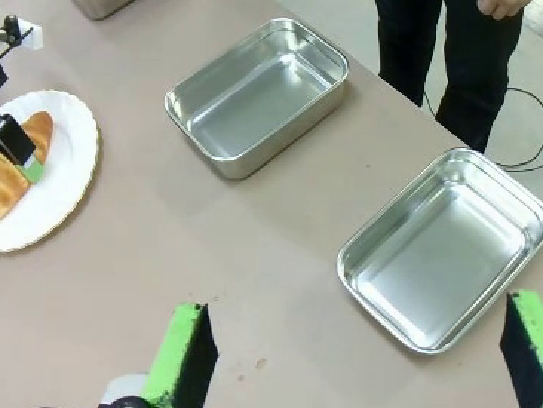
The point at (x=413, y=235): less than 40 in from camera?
Yes.

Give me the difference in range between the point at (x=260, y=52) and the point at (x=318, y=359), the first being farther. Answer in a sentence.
I'd say 5.4 in.

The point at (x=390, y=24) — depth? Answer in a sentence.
I'd estimate 47.0 in.

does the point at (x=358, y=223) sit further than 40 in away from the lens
No.

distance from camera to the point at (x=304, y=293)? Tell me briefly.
About 20.0 in from the camera.

